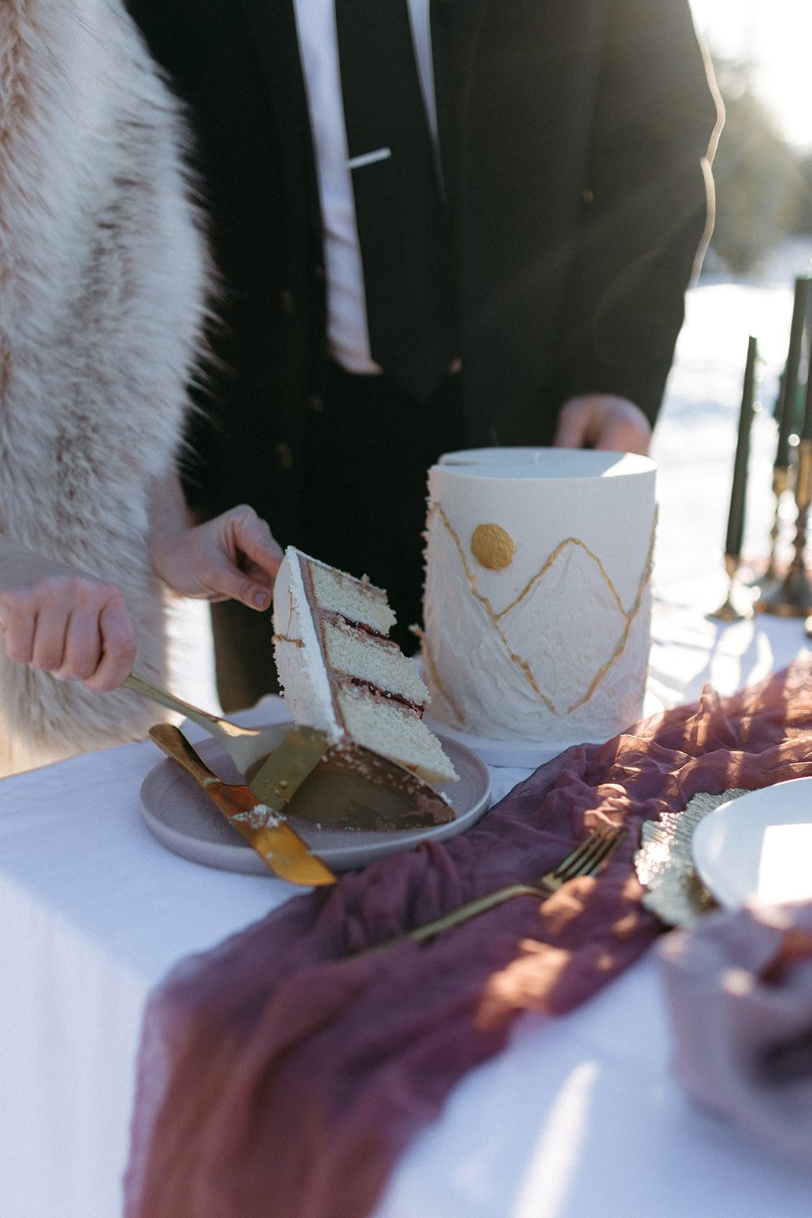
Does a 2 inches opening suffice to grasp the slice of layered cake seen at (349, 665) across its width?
No
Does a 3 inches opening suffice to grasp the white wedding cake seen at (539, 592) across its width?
No
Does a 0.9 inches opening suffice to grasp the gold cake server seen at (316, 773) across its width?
No
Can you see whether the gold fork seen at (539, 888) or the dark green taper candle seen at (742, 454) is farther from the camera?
dark green taper candle
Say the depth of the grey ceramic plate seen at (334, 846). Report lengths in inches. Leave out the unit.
31
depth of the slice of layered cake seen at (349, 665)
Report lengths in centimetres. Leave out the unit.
87
